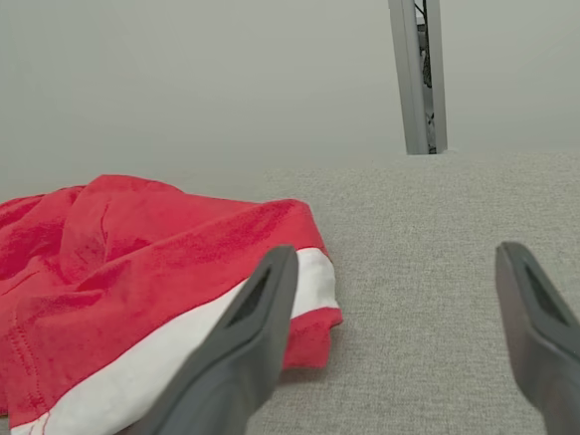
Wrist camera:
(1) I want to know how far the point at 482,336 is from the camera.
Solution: From the viewpoint of this photo, the point at 482,336 is 228 millimeters away.
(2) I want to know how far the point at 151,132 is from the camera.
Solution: From the viewpoint of this photo, the point at 151,132 is 857 millimeters away.
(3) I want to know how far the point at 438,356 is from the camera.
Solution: From the viewpoint of this photo, the point at 438,356 is 226 millimeters away.
